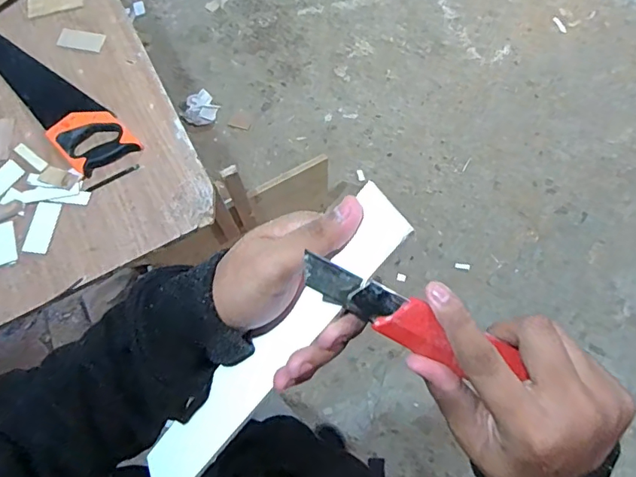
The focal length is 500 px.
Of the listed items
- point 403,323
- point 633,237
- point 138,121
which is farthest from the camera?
point 633,237

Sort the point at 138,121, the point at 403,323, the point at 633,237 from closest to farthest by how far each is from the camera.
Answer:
the point at 403,323 → the point at 138,121 → the point at 633,237

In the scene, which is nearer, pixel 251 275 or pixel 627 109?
pixel 251 275

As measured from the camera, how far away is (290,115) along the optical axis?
1.785m

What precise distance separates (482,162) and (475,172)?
0.046 meters

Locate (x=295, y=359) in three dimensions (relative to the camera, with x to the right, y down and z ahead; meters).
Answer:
(-0.013, 0.066, 0.278)

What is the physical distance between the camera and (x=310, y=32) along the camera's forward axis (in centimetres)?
189.4

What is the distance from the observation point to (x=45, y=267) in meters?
0.840

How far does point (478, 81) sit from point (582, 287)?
2.634 ft

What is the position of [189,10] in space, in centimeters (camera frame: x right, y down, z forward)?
(-53.0, -93.8, 197.0)

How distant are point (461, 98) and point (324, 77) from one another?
507 mm

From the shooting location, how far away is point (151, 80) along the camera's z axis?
3.134 ft

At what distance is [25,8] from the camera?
101.3cm

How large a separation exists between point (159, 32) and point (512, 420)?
204.0 centimetres

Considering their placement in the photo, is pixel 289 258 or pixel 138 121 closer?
pixel 289 258

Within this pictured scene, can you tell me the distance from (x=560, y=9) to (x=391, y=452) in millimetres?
1757

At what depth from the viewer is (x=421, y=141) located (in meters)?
1.747

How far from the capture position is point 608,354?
1.450 meters

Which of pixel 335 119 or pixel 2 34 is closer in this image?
pixel 2 34

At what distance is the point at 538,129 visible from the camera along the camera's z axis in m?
1.736

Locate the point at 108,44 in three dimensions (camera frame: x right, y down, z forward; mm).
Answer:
(-429, -396, 980)

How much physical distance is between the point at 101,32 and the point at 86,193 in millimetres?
364

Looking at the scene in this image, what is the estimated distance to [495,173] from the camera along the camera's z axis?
66.58 inches
